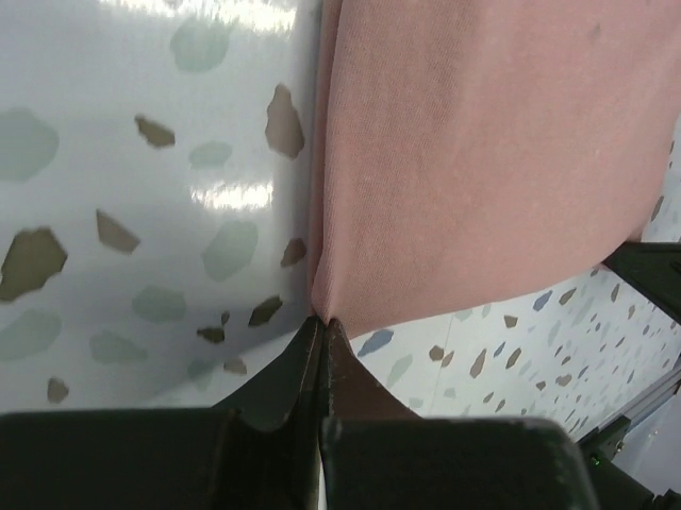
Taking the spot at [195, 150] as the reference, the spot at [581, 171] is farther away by 8.9 centimeters.
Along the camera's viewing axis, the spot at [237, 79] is 10.9 centimeters out.
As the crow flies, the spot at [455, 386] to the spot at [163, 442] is 23.2 centimeters.
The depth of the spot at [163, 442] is 3.2 centimeters.
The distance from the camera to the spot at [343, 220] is 13.7 centimeters.
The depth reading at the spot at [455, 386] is 24.2 centimeters.
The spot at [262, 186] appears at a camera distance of 12.5 centimeters.
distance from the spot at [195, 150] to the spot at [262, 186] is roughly 2.2 centimeters
